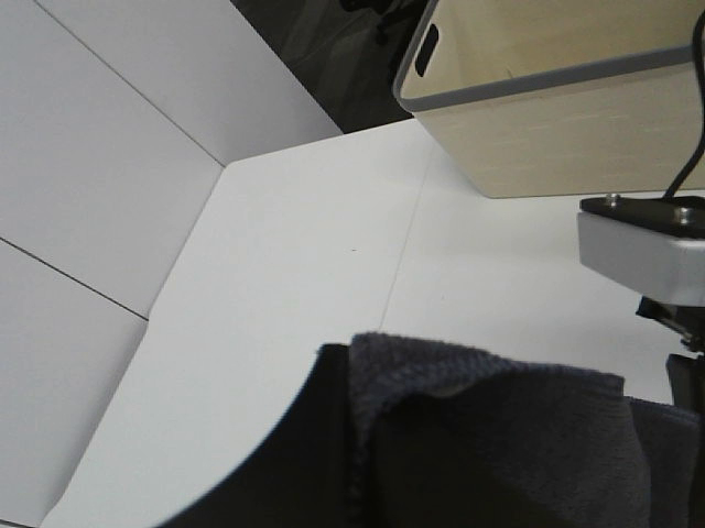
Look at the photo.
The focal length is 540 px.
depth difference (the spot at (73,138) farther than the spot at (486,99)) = 19.9 inches
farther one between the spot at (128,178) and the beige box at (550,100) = the spot at (128,178)
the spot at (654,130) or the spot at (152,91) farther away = the spot at (152,91)
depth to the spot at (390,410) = 3.5 inches
